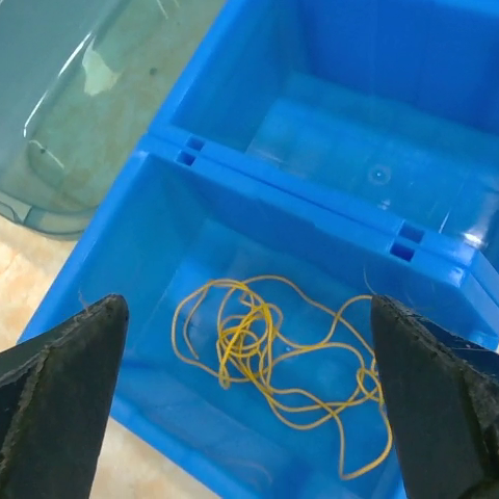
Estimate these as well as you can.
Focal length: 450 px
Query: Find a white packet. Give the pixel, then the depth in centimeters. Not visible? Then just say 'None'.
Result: None
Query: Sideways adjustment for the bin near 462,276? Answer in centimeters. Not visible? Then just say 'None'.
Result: 10.2 centimetres right
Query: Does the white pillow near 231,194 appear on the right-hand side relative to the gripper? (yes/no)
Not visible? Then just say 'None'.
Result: None
